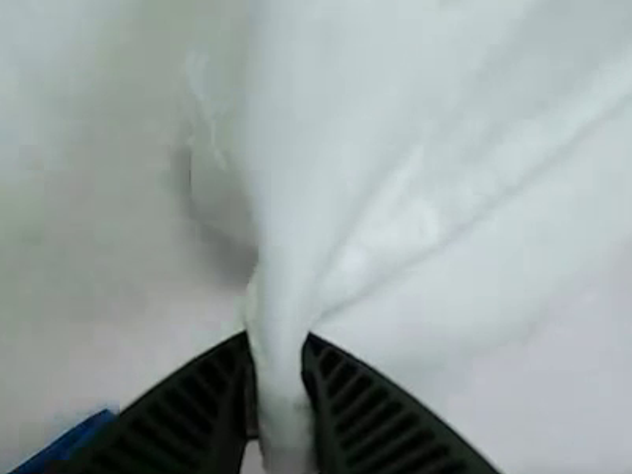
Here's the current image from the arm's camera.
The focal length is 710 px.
**Question:** Is the surface at (293, 425) located more distant from the camera compared to the surface at (115, 192)? (yes/no)
**Answer:** No

**Question:** The surface at (104, 60) is how far from the camera? Answer in metres. Reply in plain English.
**Answer:** The z-distance from the camera to the surface at (104, 60) is 0.211m.

**Question:** Can you tell if the surface at (30, 314) is closer to the camera than the surface at (397, 470)? (yes/no)
**Answer:** No

**Question:** Which is the far one, the surface at (107, 403) or the surface at (243, 356)? Reply in plain English.
**Answer:** Of the surface at (107, 403) and the surface at (243, 356), the one farther from the camera is the surface at (107, 403).

**Question:** Give me the direct distance from the surface at (243, 356) to the surface at (397, 470). Answer in metres. Reply in plain English.
**Answer:** The vector from the surface at (243, 356) to the surface at (397, 470) has a length of 0.040m.

**Question:** Please estimate how far the surface at (104, 60) lies from the surface at (115, 192). Answer in metres. Reply in plain English.
**Answer:** The Euclidean distance from the surface at (104, 60) to the surface at (115, 192) measures 0.040m.

